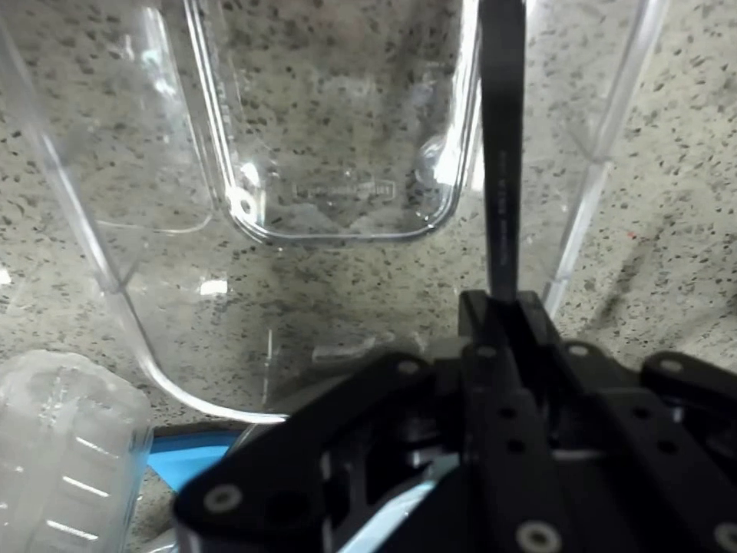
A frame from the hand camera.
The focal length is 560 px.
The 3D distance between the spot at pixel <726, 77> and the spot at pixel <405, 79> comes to 12.0 cm.
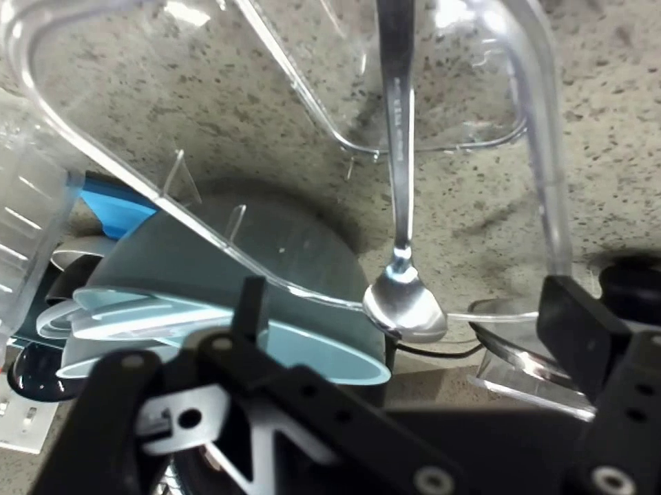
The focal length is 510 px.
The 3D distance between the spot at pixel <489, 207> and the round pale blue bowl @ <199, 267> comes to 16.8 cm.
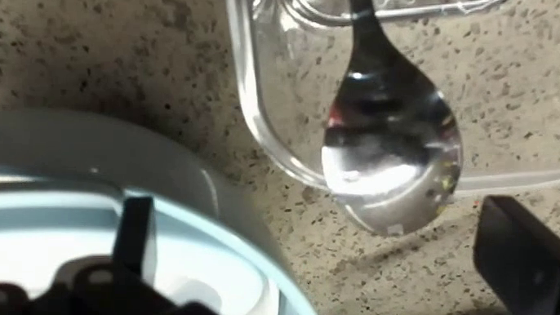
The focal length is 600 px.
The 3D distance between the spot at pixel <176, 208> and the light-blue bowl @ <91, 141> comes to 4.3 cm.
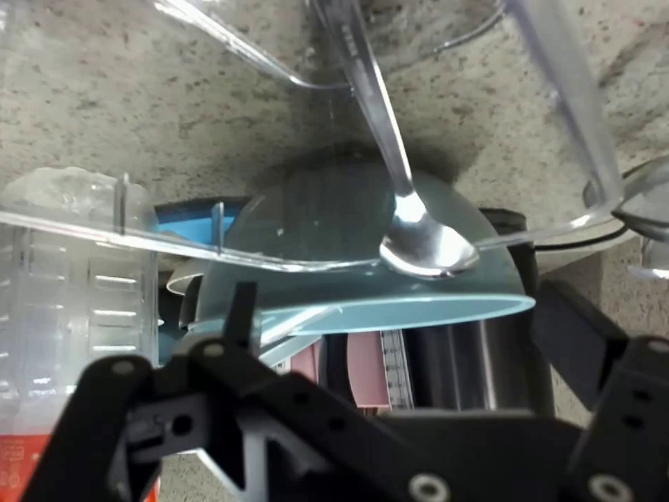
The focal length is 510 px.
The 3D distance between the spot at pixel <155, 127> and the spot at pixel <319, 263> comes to 10.9 cm.
